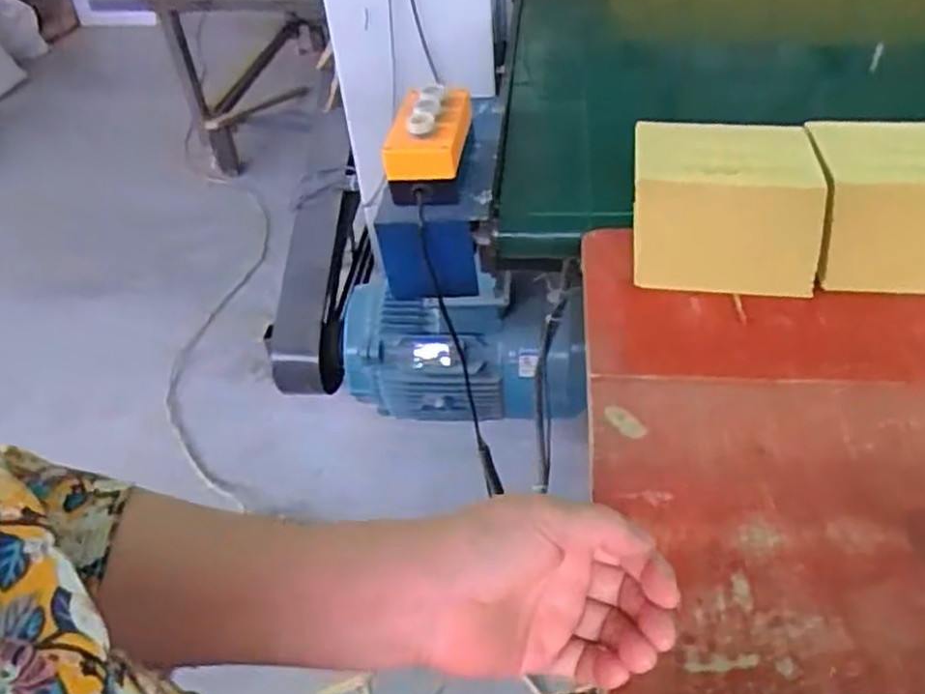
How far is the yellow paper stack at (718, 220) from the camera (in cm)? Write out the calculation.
Edges: (633, 209), (826, 209)
True span ≈ 18.6 cm
Span in pixels = 826 - 633 = 193 px
Focal length ≈ 740 px
Distance from the camera = focal length * true span / span in pixels = 740 * 18.6 / 193 = 71.3 cm
